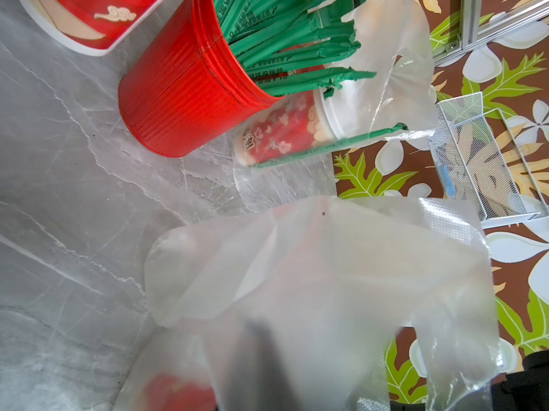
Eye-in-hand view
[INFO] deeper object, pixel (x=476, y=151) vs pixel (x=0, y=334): pixel (x=476, y=151)
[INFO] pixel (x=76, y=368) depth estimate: 171 mm
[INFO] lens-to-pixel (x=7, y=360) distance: 142 mm
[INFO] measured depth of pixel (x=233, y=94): 184 mm
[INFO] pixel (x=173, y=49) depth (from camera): 176 mm
